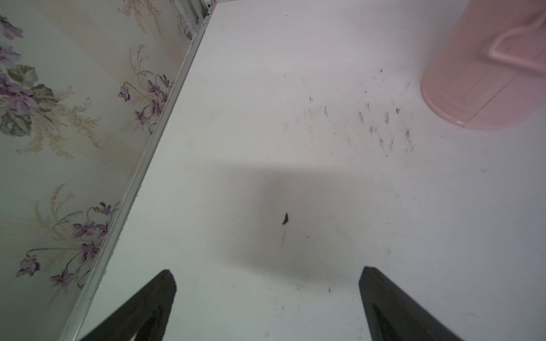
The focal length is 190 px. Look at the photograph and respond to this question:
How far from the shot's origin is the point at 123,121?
0.948 feet

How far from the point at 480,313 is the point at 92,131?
423 mm

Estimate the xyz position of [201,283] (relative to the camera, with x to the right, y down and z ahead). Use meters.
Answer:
(-0.069, 0.101, 0.185)

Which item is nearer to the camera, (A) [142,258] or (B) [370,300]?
(B) [370,300]

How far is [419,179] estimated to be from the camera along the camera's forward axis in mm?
178

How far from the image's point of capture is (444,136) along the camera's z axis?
0.614 feet

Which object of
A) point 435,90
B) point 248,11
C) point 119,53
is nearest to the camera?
point 435,90

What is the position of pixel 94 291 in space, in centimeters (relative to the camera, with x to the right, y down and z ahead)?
(-21.5, 13.6, 23.0)

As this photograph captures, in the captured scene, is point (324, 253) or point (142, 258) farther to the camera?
point (142, 258)

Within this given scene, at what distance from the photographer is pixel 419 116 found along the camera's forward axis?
19.9 centimetres

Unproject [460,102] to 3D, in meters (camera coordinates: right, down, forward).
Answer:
(0.164, -0.056, 0.171)

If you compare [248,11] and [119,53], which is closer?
[119,53]

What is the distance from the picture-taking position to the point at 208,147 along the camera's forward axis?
0.800ft

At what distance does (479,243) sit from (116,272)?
1.108 feet

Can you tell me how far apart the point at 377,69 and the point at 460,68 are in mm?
88

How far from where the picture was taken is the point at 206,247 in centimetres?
19.6

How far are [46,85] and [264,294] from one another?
1.012 ft

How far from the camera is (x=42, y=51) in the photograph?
0.659ft

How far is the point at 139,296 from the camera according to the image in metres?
0.074

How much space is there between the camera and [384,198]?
7.03 inches

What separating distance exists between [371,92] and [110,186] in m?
0.361

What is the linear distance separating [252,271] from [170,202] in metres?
0.123

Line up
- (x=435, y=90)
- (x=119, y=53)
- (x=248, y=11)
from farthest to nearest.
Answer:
(x=248, y=11) > (x=119, y=53) > (x=435, y=90)
